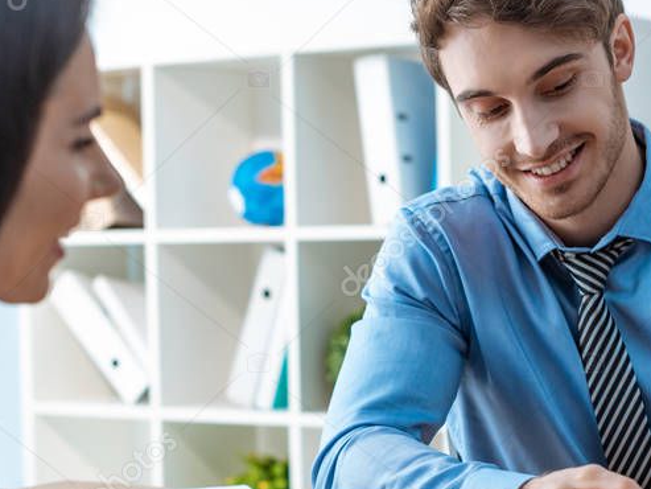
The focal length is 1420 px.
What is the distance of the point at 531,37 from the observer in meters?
1.67

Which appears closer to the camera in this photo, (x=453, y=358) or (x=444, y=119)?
(x=453, y=358)

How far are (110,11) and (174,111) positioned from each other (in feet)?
1.69

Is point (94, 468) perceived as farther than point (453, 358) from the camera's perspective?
Yes

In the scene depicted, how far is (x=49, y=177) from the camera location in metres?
0.99

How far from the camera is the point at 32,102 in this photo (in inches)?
37.4

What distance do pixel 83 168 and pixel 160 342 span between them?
7.30ft

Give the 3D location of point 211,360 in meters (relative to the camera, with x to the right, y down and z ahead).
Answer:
(-0.27, 0.27, 3.34)

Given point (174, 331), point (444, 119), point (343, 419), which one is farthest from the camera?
point (174, 331)

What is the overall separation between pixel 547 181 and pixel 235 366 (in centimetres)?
174

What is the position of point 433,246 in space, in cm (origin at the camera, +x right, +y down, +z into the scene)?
(13, 0, 174)

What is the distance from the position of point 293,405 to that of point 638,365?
4.87ft

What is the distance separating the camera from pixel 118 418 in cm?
341

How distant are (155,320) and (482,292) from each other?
1657mm

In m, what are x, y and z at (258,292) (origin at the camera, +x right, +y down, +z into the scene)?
(-0.15, 0.11, 3.19)

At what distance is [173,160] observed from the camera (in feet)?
10.7

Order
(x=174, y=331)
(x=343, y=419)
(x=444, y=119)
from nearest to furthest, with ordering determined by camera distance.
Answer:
(x=343, y=419)
(x=444, y=119)
(x=174, y=331)

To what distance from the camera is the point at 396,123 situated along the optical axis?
2887mm

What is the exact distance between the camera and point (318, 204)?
3.11 meters

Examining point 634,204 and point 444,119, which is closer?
point 634,204

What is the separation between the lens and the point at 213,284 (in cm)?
336

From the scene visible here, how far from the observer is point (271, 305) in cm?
317

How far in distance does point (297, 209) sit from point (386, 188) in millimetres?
236
